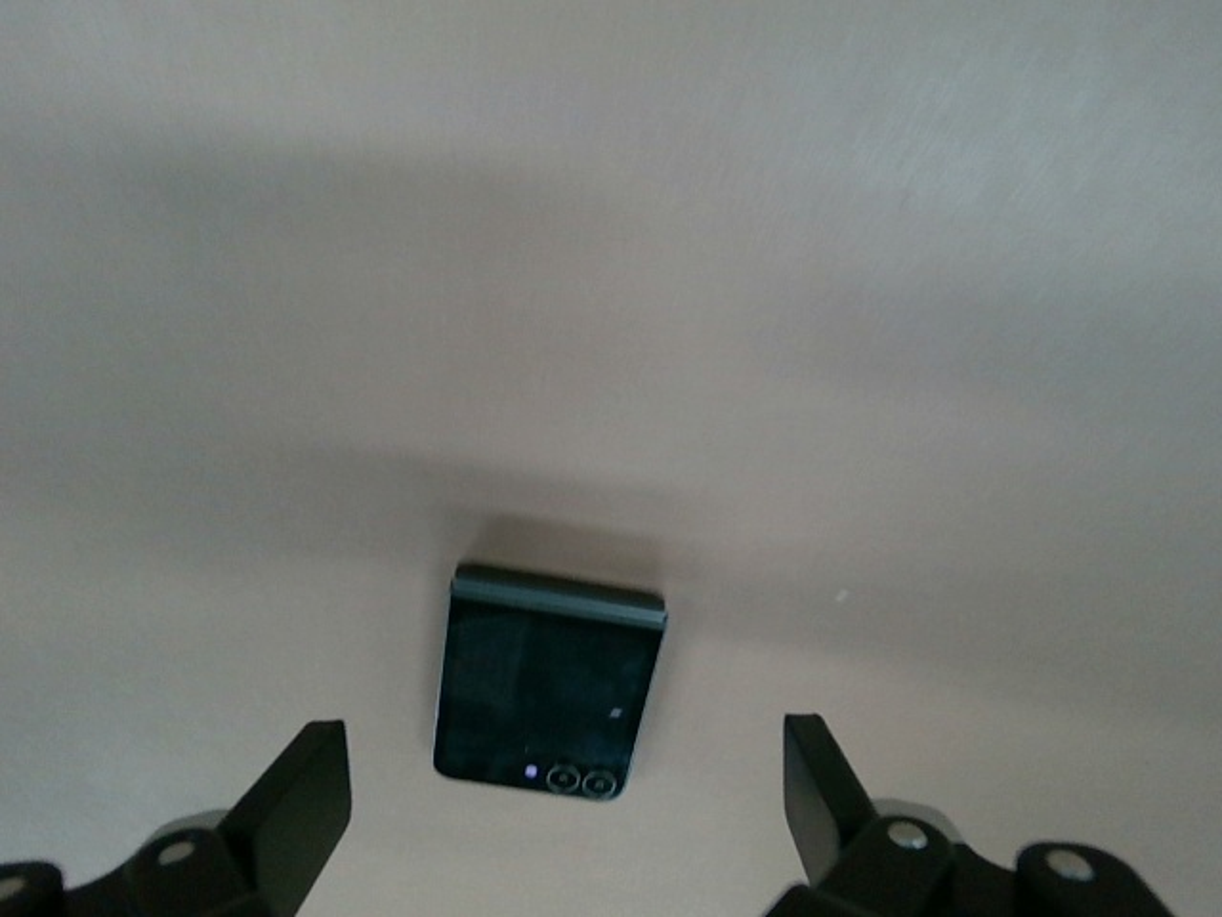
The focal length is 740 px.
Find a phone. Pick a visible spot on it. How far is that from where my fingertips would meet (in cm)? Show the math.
Where the fingertips would meet: pixel (566, 730), depth ≈ 16.4 cm
Phone: pixel (550, 681), depth ≈ 24.4 cm
Forward = object depth - fingertip depth = 24.4 - 16.4 = 8.0 cm
Right of the fingertips ≈ -1.1 cm
Down from the fingertips ≈ 1.3 cm
Straight-line distance = √(forward² + right² + down²) = √(8.0² + (-1.1)² + 1.3²) = 8.2 cm
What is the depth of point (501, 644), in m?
0.239
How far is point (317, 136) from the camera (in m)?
0.200
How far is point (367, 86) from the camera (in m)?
0.195
